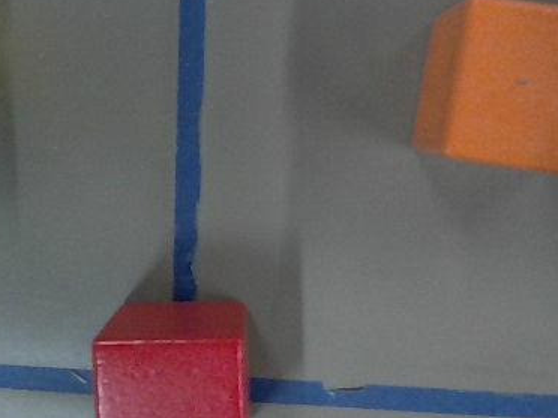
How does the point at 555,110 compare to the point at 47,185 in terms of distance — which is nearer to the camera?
the point at 555,110

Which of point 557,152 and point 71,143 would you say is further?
point 71,143

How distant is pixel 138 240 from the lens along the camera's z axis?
0.267 m

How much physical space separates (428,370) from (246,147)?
110mm

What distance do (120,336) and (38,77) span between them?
0.342 ft

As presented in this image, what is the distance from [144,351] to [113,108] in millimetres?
94

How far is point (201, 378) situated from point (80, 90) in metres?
0.117

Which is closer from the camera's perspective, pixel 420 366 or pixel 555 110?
pixel 555 110

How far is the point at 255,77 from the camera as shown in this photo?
0.852ft

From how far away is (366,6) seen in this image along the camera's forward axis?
0.845 feet

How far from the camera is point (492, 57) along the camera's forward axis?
213 mm

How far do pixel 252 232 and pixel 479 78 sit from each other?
10.0cm

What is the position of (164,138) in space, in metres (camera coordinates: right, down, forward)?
(-0.044, -0.027, 0.262)

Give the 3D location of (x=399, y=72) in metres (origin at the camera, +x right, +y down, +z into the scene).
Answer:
(0.044, -0.050, 0.261)

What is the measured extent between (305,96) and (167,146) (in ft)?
0.181

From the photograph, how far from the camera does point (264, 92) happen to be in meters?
0.261

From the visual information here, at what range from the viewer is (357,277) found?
0.270 m

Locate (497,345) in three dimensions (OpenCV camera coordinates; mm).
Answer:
(81, 51, 274)

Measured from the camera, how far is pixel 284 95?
26.1 cm

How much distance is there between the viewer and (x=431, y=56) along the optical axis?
25.2cm

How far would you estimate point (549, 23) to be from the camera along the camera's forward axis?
21.3 centimetres
